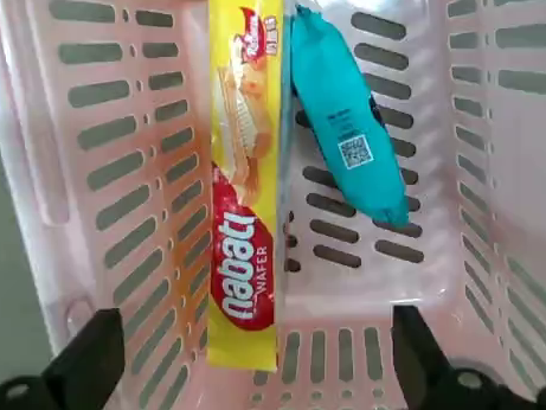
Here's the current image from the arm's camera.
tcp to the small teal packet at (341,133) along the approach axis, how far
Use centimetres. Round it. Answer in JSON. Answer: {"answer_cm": 9}
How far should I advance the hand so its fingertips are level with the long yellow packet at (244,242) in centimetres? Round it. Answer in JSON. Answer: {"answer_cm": 5}
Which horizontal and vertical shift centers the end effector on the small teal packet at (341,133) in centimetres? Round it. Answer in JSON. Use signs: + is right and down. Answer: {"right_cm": 4, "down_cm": -5}
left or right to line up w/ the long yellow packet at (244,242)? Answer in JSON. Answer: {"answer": "left"}
